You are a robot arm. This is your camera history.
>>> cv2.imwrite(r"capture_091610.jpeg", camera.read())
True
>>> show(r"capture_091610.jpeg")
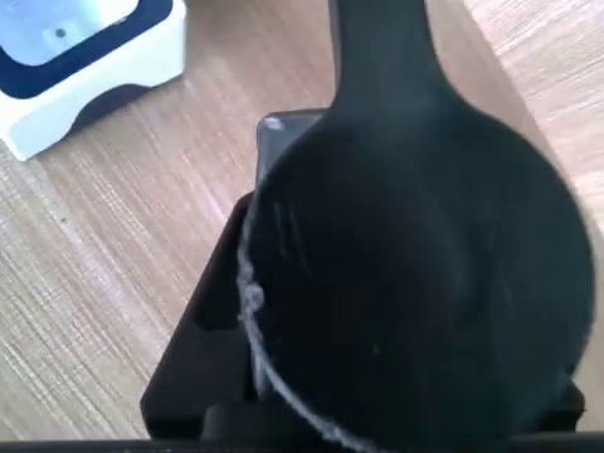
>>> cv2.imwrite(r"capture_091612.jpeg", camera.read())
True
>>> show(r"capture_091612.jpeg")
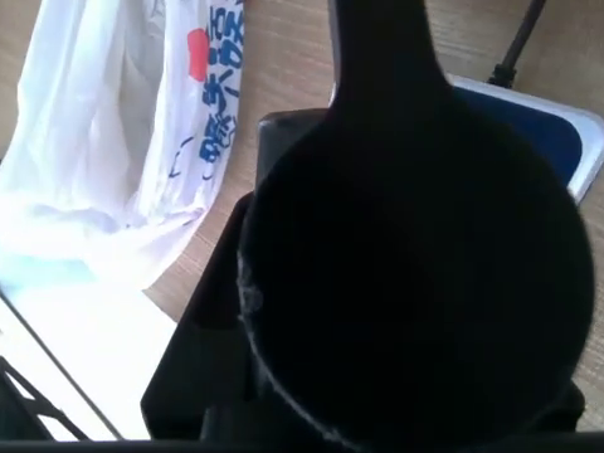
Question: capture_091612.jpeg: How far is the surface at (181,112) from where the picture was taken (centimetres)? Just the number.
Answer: 23

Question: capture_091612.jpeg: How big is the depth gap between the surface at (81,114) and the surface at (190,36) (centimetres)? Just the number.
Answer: 13

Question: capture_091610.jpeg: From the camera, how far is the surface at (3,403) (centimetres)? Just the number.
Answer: 21

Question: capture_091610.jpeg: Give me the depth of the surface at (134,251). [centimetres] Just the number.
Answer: 24

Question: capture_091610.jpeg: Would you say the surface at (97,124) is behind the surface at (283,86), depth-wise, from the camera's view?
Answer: nope

